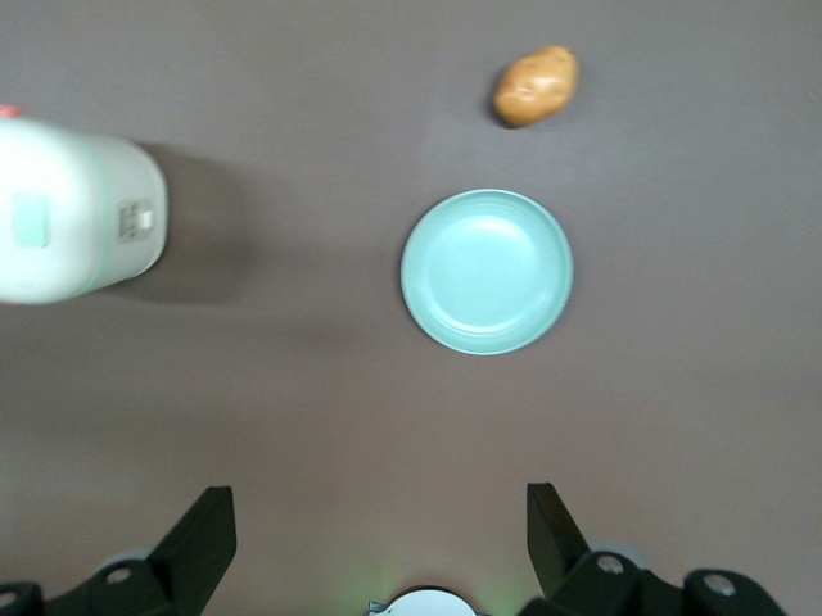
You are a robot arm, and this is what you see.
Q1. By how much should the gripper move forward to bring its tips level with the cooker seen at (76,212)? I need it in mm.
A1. About 283 mm

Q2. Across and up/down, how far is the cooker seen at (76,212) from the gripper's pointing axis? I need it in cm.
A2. 28.7 cm left / 10.1 cm up

